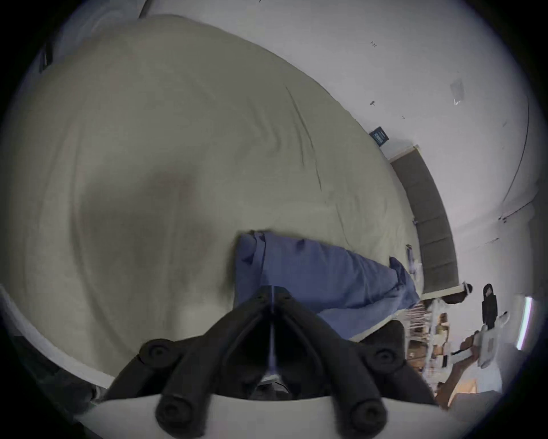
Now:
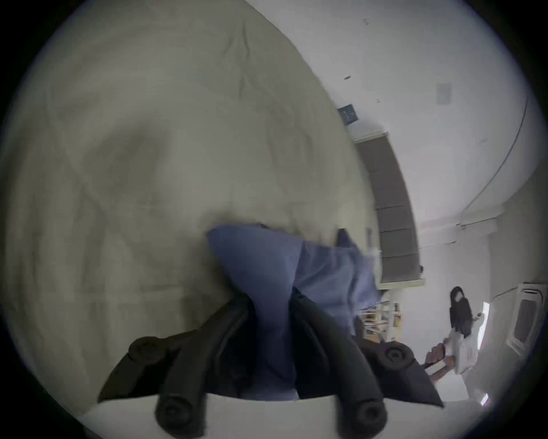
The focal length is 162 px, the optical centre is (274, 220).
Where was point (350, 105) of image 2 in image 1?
[379, 128]
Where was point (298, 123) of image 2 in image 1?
[349, 187]
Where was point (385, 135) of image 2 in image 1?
[416, 148]
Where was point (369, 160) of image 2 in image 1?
[404, 177]
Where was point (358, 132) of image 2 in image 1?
[390, 151]
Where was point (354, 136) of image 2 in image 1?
[388, 155]
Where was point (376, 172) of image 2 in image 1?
[412, 188]
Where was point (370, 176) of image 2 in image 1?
[407, 192]
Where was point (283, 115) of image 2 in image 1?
[341, 189]
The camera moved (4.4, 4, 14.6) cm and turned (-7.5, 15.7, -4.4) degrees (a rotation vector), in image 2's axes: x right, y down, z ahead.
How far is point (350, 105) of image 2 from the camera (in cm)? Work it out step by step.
Match in image 1: (379, 128)
Lens distortion: too large to triangulate
Depth ~ 90.9 cm
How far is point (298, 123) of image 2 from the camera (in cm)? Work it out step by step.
Match in image 1: (349, 187)
Lens distortion: too large to triangulate
Depth ~ 22.3 cm
